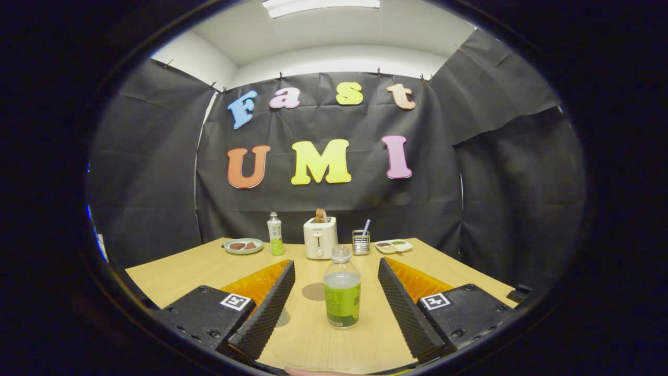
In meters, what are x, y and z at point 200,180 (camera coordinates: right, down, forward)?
(-0.963, -0.083, 0.874)

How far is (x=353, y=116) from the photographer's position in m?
0.995

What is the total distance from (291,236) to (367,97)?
1163 millimetres

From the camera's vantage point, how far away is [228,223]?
88.0 cm

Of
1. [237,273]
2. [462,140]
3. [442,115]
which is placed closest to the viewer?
[237,273]

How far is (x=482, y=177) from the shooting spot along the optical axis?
689 millimetres

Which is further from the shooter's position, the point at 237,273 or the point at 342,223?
the point at 342,223

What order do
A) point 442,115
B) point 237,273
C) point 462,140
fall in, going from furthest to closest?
point 442,115, point 462,140, point 237,273

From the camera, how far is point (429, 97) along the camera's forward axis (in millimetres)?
970

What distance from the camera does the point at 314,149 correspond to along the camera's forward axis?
964 mm

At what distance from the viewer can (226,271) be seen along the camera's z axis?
39.7cm

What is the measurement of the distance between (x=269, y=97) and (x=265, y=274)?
1.342 metres

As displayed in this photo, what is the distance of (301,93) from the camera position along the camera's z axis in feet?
3.304

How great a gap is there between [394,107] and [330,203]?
872mm

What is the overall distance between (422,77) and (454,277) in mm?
1679

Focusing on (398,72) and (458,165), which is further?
(398,72)

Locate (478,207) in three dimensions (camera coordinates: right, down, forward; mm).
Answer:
(818, 109, 720)

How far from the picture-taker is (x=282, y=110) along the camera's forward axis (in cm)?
98.7

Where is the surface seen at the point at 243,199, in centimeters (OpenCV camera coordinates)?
(-57.5, 5.9, 90.7)

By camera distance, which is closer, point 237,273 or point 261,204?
point 237,273

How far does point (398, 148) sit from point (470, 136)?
0.492 metres

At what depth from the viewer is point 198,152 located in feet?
2.919

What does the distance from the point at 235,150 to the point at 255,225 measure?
582mm
